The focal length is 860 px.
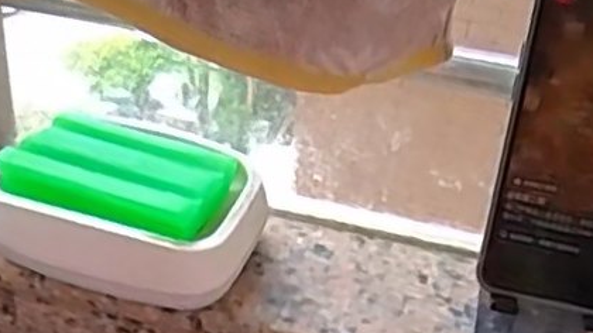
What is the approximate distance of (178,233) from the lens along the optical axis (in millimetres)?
399

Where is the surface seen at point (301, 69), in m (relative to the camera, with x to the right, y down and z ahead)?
(0.002, -0.043, 0.377)

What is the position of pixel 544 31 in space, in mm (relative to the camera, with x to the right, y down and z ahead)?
(106, -58, 363)

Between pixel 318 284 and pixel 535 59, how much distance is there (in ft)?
0.53

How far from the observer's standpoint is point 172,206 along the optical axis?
15.89 inches

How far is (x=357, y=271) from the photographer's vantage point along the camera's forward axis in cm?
45.3

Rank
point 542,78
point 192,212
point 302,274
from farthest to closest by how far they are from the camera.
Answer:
point 302,274
point 192,212
point 542,78

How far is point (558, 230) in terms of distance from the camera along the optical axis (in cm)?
37.1

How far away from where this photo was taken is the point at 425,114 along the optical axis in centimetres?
43.6

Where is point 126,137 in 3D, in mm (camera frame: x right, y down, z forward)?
(-90, -15, 453)

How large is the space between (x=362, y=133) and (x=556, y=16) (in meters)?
0.13

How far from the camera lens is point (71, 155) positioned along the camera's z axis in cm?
43.3

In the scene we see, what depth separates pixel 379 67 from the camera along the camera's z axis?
379 mm

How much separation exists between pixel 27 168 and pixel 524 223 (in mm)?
234

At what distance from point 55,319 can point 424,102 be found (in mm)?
224

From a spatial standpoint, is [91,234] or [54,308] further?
[54,308]

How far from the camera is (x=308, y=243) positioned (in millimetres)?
468

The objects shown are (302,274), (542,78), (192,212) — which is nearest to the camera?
(542,78)

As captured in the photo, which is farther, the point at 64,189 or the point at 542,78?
the point at 64,189

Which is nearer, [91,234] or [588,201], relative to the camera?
[588,201]

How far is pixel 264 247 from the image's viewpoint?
0.46m

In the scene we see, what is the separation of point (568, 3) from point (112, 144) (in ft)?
0.77

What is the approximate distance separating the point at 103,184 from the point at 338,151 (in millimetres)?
125
